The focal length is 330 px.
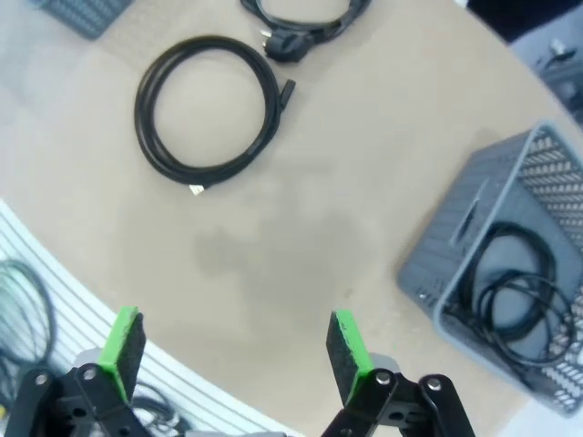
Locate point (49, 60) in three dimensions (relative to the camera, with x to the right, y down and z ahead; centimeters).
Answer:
(-33.9, -23.3, 33.2)

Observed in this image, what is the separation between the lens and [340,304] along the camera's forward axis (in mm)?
361

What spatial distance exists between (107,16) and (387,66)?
359 millimetres

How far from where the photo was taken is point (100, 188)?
34.6cm

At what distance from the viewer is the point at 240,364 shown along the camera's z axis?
14.25 inches

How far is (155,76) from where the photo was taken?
33.2 cm

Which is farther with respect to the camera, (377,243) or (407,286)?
(377,243)

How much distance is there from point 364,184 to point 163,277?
247mm

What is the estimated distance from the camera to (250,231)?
0.354 m

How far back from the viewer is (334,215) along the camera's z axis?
356mm

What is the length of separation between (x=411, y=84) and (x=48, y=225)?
48.3 cm

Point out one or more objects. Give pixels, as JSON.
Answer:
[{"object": "tangled cable", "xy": [510, 291]}]

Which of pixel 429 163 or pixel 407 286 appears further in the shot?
pixel 429 163

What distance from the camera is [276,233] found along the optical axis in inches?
13.97

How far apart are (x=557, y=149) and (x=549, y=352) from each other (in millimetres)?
304

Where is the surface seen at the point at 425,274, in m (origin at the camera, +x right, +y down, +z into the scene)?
(0.127, 0.045, 0.296)

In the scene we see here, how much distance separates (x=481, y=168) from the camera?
308 mm

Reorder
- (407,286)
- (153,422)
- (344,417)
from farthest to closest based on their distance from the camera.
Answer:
(153,422)
(407,286)
(344,417)
